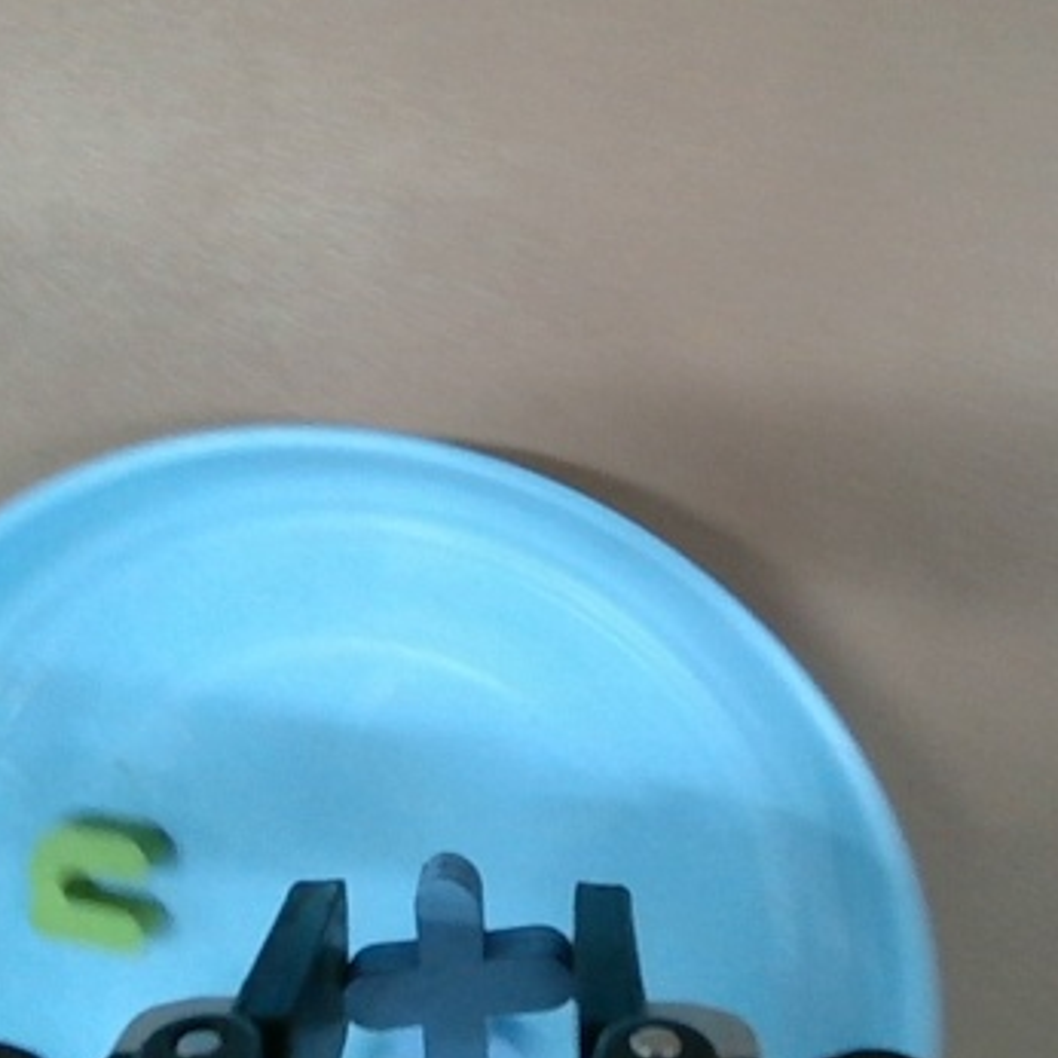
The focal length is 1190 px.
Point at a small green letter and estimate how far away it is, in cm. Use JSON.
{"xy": [102, 876], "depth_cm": 22.1}
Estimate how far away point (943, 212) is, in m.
0.194
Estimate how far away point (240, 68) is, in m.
0.201
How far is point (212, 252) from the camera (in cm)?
20.7
